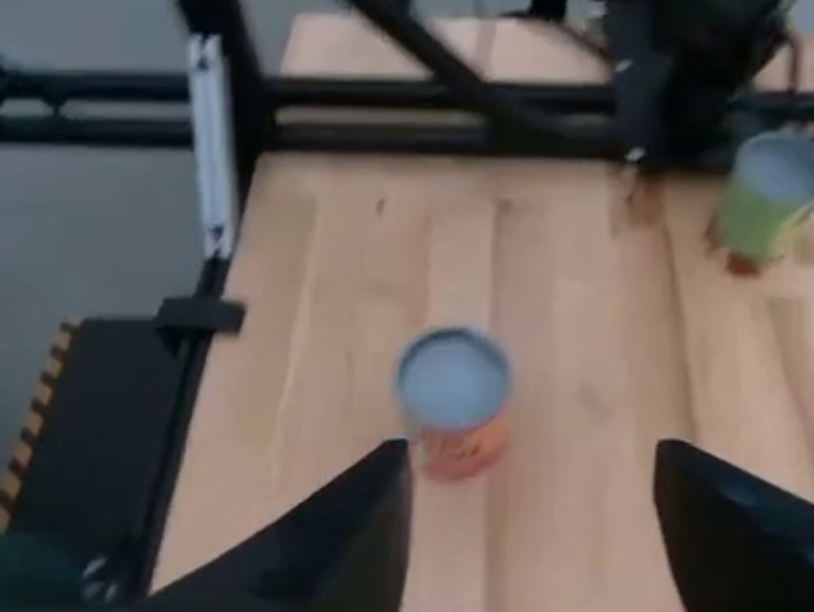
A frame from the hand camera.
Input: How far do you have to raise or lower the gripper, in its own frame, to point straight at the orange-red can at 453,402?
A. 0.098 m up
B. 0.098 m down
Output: B
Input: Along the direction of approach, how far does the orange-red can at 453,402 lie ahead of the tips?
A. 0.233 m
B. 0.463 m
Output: A
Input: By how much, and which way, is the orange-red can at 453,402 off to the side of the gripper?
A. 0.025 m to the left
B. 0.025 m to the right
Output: A
